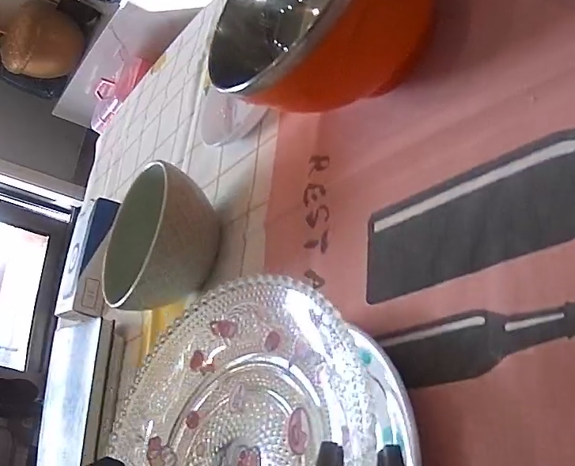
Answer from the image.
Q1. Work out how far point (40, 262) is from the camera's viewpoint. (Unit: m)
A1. approx. 2.670 meters

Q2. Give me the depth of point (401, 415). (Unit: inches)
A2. approx. 7.6 inches

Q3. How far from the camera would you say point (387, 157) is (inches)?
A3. approx. 10.7 inches

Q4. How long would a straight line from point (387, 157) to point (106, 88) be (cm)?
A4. approx. 199.7 centimeters

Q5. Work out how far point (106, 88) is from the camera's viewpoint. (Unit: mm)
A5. approx. 2068 millimeters

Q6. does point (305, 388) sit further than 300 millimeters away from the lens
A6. no

